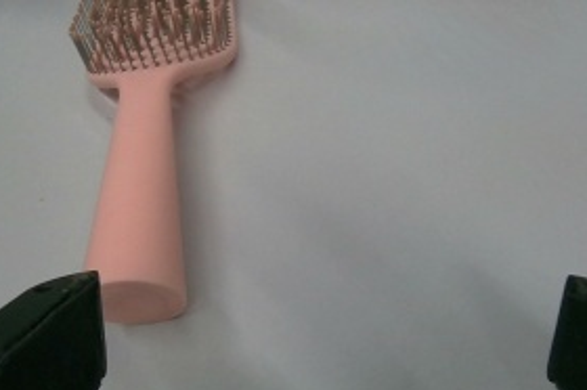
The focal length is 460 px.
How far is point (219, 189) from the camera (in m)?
0.172
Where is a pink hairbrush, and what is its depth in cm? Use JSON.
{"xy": [151, 42], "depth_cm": 20.3}
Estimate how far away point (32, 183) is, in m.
0.185
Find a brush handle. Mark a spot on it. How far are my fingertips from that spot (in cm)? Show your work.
Where the fingertips would meet: at (316, 278), depth ≈ 11.2 cm
Brush handle: at (135, 256), depth ≈ 12.4 cm
Forward = object depth - fingertip depth = 12.4 - 11.2 = 1.2 cm
Right of the fingertips ≈ -4.8 cm
Down from the fingertips ≈ -0.5 cm
Distance = sqrt(forward^2 + right^2 + down^2) = sqrt(1.2^2 + (-4.8)^2 + (-0.5)^2) = 5.0 cm
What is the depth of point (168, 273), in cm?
12.7
